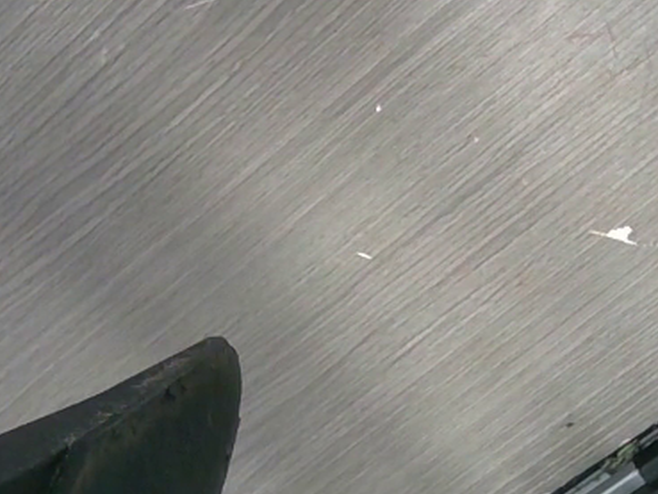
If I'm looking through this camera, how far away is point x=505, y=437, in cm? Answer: 39.4 centimetres.
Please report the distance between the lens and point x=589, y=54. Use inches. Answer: 12.8 inches.
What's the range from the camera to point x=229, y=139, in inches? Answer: 14.1 inches.
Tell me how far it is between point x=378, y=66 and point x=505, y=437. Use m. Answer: 0.200 metres.
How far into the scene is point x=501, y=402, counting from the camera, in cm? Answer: 38.7 centimetres.
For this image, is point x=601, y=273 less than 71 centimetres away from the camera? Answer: Yes.
